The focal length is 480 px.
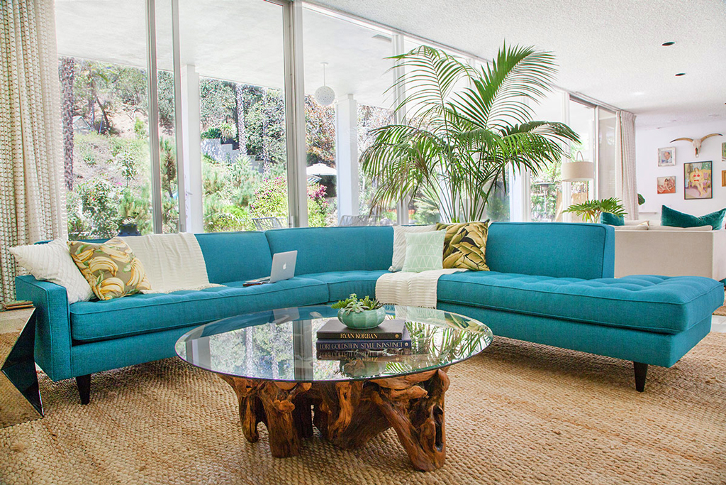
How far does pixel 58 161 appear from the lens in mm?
3057

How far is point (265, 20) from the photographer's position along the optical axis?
4.16 m

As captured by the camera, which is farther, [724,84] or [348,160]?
[724,84]

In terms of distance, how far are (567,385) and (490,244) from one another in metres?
1.29

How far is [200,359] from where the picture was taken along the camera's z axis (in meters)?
1.44

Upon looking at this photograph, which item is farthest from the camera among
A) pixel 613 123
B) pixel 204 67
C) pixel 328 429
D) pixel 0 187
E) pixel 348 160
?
pixel 613 123

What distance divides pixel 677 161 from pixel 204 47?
1041 cm

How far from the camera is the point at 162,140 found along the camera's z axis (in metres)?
3.55

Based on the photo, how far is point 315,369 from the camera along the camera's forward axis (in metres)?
1.34

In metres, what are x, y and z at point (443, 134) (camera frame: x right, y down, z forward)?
(0.68, -0.92, 4.05)

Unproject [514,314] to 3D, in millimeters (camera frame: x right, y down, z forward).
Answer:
(803, 380, 2527)

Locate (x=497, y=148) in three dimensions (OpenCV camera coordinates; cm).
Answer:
(103, -71, 364)

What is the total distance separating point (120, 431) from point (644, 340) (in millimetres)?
2172

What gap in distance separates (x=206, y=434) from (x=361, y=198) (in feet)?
10.5

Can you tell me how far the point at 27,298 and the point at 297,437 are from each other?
1598 mm

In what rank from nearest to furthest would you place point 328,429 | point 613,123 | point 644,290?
1. point 328,429
2. point 644,290
3. point 613,123

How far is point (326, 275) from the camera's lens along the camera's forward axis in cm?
335

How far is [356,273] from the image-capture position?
3484mm

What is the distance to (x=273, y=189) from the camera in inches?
163

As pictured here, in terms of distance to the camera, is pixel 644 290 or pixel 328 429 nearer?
pixel 328 429

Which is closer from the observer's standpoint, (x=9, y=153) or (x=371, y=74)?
(x=9, y=153)

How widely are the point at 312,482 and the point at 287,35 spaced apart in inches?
152

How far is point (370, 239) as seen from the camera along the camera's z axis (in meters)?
3.85
